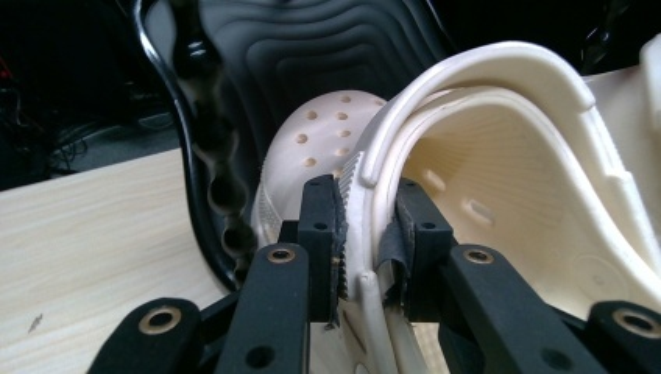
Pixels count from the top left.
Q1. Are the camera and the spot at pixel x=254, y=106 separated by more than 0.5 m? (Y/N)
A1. N.

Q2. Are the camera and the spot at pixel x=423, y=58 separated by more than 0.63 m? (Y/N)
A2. N.

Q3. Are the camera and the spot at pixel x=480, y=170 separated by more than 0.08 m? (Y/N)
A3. Y.

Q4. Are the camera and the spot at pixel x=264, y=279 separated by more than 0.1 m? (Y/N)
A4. N.

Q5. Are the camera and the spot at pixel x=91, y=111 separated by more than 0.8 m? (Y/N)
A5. Y.

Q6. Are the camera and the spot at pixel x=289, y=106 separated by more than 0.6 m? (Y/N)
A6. N.

